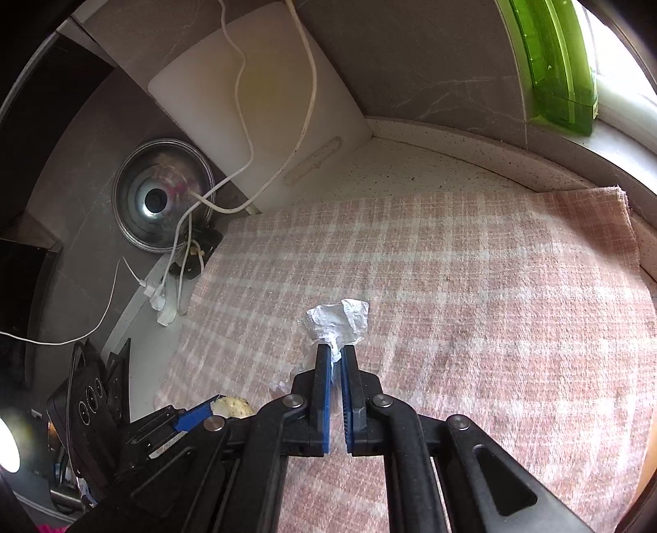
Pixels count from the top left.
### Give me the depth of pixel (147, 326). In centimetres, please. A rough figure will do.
55

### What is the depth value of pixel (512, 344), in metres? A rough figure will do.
0.16

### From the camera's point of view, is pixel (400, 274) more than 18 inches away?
no

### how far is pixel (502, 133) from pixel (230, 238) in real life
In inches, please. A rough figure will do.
20

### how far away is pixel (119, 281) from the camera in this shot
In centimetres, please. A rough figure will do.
57

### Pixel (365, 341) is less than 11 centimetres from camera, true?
no

